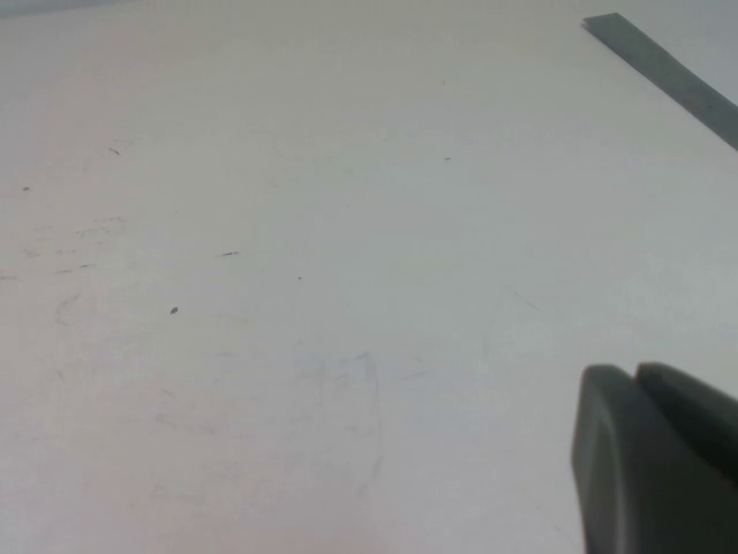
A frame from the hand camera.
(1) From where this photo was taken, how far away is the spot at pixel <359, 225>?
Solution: Roughly 42.6 cm.
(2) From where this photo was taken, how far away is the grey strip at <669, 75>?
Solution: Roughly 52.9 cm.
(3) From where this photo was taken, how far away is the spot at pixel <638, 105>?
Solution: Roughly 50.0 cm.
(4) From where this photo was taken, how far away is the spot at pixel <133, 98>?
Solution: Roughly 56.4 cm.
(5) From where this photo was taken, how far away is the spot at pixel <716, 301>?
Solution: Roughly 35.7 cm.
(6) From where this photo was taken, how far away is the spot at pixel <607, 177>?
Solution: Roughly 44.2 cm.
